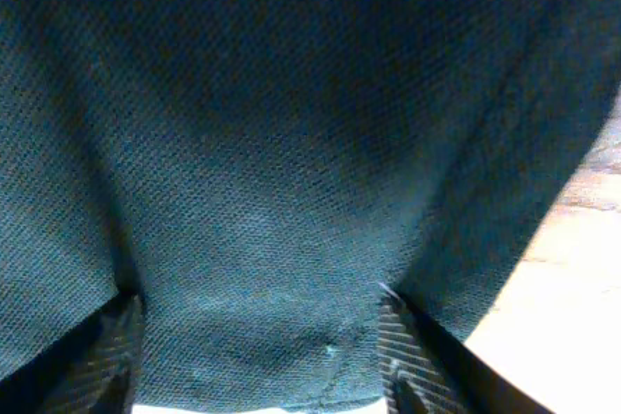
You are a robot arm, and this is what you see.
The horizontal offset in the image from the tool tip to the dark cloth near column 281, row 98 is 0.3 centimeters to the right.
In the end effector frame, the vertical misalignment between the approach axis and the dark cloth near column 281, row 98 is 5.2 centimeters up.
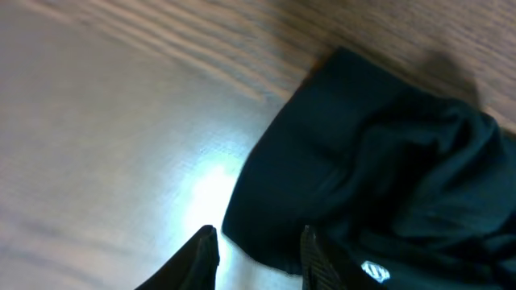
The horizontal offset in the image from the tool tip to the dark cloth near column 380, row 164 is 9.4 centimeters to the right.
In the end effector frame, the vertical misalignment between the approach axis and the logo near column 384, row 275 is 9.4 centimeters down.
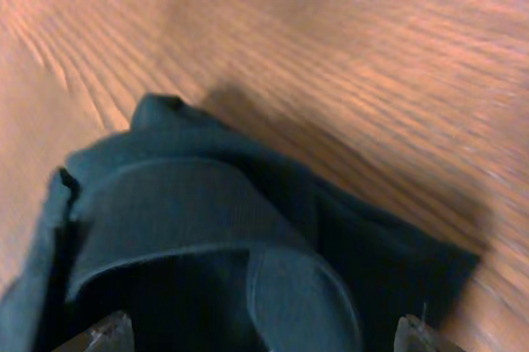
The horizontal offset in the image from the tool tip to the dark cloth near column 196, row 236 is 2.3 centimeters to the left.
In the end effector frame, the vertical misalignment between the approach axis and the dark cloth near column 196, row 236 is 0.9 centimeters up.
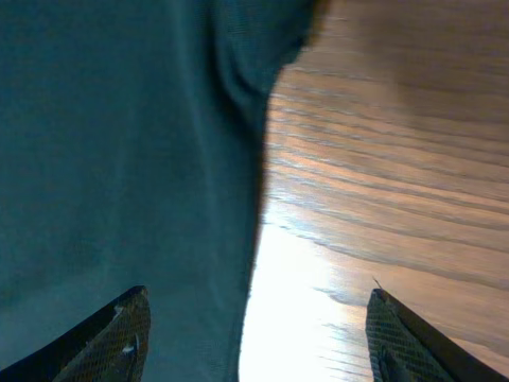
The horizontal offset in the image from the tool tip to the dark cloth near column 95, row 97 is 8.8 centimeters to the left.
In the end effector frame, the vertical misalignment between the approach axis and the dark cloth near column 95, row 97 is 4.0 centimeters up.
